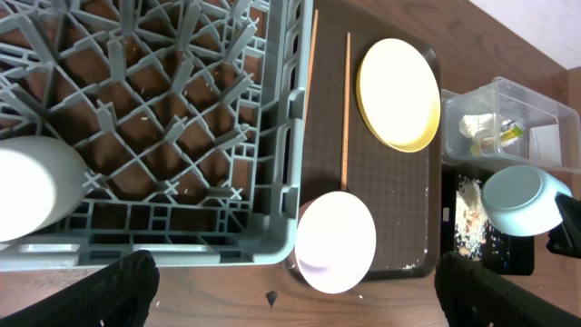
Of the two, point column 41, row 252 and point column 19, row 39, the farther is point column 19, row 39.
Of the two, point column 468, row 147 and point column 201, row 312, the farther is point column 468, row 147.
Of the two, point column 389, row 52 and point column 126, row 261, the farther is point column 389, row 52.
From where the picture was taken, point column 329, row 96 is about 42.4 centimeters away.
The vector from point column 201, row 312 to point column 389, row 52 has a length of 45.9 centimeters.
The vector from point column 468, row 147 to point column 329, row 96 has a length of 30.6 centimeters.
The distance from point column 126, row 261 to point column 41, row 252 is 15.7 centimeters.
